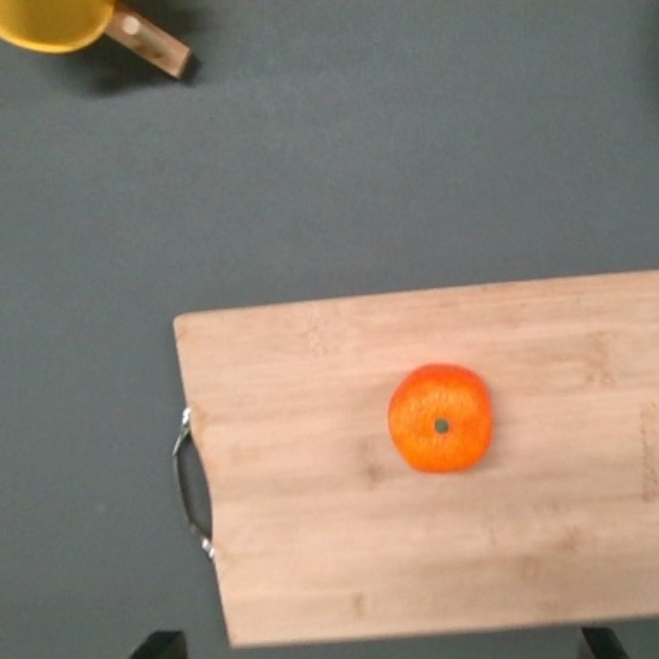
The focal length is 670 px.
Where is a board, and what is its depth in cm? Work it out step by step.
Pixel: (321, 466)
Opposite edges: (429, 290), (457, 632)
Span in the image = sqrt((457 - 429)^2 + (632 - 290)^2) = 343 px
True span: about 24.0 cm
Distance from the camera = focal length * true span / span in the image = 670 * 24.0 / 343 = 46.9 cm
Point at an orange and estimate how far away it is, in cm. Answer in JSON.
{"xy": [440, 418], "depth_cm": 38.6}
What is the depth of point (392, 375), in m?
0.438
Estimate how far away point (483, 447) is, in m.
0.400
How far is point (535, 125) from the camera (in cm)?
41.6
